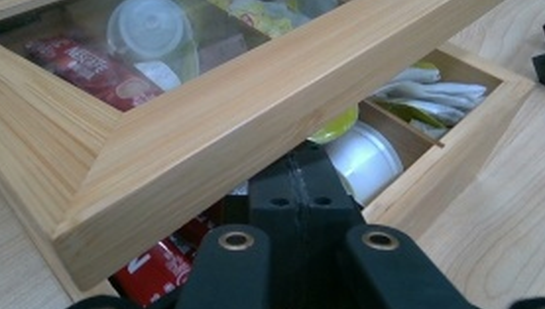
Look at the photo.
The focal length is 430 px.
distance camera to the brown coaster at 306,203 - no brown coaster in view
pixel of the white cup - 359,156
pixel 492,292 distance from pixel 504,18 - 0.311 m
